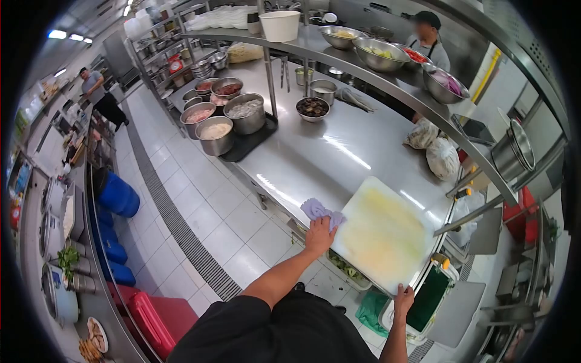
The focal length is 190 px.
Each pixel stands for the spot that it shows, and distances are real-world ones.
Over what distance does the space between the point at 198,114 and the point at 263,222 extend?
1.037 m

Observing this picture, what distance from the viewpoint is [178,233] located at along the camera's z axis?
4.995ft

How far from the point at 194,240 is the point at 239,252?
0.466 metres

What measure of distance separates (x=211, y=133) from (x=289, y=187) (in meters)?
0.478

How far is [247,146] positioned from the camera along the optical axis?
0.871 meters

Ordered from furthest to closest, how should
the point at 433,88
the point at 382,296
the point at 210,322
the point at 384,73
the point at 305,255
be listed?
1. the point at 382,296
2. the point at 305,255
3. the point at 384,73
4. the point at 433,88
5. the point at 210,322

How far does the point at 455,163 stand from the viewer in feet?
2.282

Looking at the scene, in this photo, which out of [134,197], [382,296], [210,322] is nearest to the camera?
[210,322]

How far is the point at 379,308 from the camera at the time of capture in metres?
0.723

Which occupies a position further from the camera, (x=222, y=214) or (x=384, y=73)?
(x=222, y=214)

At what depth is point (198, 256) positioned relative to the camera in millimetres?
1429

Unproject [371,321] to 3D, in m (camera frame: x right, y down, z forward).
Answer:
(0.428, 0.719, 0.739)

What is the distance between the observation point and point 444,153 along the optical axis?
670 millimetres

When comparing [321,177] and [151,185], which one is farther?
[151,185]

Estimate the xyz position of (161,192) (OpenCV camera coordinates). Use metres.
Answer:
(-1.525, 0.056, 1.790)

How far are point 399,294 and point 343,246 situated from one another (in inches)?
11.31

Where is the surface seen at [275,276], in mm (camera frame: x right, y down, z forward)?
(-41, 219, 424)

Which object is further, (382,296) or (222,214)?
(222,214)

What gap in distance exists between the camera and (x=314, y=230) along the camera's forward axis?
61.3cm

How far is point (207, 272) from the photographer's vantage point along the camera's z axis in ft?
4.456

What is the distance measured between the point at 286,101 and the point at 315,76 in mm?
281

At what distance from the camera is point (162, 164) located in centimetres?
196.1

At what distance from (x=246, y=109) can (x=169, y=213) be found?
1495mm
